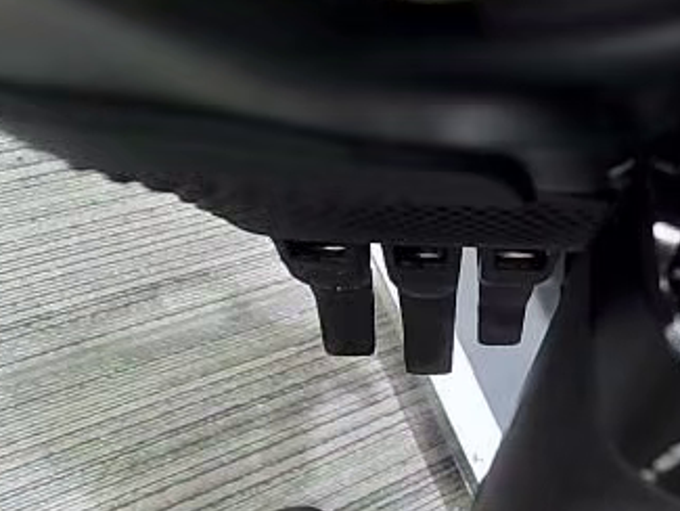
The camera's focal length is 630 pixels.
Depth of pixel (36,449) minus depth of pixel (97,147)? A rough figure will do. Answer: 0.54 m.
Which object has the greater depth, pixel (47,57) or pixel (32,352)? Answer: Pixel (32,352).
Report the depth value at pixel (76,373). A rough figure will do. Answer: 0.64 m.
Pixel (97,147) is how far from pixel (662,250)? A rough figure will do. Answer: 0.06 m.
